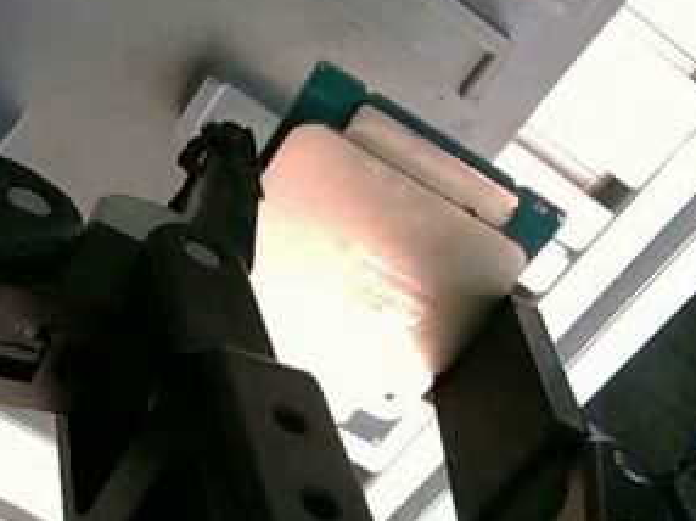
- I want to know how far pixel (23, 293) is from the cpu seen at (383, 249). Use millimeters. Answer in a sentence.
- I get 61 mm.
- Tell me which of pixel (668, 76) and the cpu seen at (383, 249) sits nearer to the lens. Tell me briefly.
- The cpu seen at (383, 249), it seems.
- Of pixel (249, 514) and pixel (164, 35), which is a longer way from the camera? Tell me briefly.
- Looks like pixel (164, 35).
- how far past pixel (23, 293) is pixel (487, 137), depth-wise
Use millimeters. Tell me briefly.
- Around 152 mm deeper.
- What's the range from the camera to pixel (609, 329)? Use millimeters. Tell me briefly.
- Estimated at 291 mm.
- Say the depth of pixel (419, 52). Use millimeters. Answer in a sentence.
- The camera is 239 mm from pixel (419, 52).
